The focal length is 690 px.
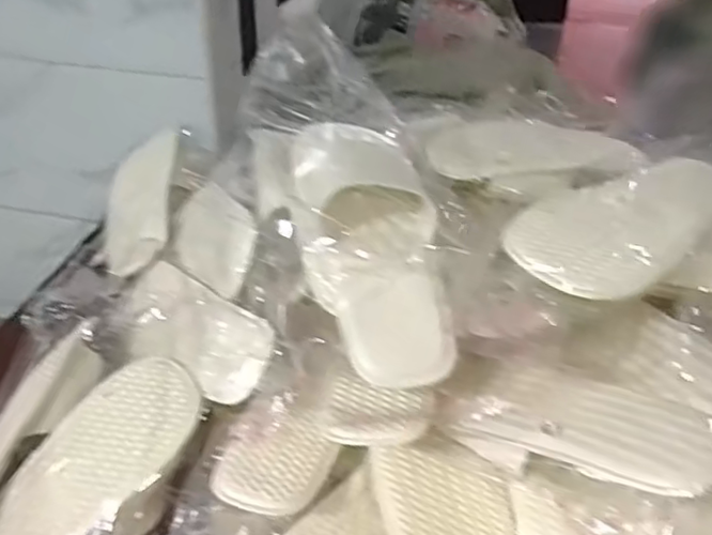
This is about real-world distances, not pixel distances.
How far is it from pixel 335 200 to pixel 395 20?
83.96 inches

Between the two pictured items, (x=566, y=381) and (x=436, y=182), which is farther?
(x=436, y=182)

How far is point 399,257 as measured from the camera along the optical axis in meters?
0.501

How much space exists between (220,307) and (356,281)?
143 mm

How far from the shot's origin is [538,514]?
511 millimetres

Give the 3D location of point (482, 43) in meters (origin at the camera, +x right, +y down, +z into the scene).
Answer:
(0.426, -0.752, 2.312)

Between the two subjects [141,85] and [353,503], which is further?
[141,85]

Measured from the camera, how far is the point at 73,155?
7.024 feet

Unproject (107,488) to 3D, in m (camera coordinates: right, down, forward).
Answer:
(-0.188, 0.167, 0.519)

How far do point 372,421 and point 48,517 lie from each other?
0.260 meters

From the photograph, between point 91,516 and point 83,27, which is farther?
point 83,27

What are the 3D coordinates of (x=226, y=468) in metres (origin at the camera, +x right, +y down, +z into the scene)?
(-0.096, 0.147, 0.506)

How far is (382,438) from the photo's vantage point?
1.499 ft

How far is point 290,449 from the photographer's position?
51.8 cm

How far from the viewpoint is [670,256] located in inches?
20.21

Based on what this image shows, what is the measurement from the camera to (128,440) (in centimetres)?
53.8

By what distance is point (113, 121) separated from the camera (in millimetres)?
2146

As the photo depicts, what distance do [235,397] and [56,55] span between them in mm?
1748

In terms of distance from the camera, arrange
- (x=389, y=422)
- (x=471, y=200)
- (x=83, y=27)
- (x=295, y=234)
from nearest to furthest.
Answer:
(x=389, y=422) < (x=295, y=234) < (x=471, y=200) < (x=83, y=27)

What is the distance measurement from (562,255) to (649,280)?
6.3cm

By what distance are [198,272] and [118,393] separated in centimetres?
12.7

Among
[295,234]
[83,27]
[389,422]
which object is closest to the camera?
[389,422]

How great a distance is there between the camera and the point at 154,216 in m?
0.743
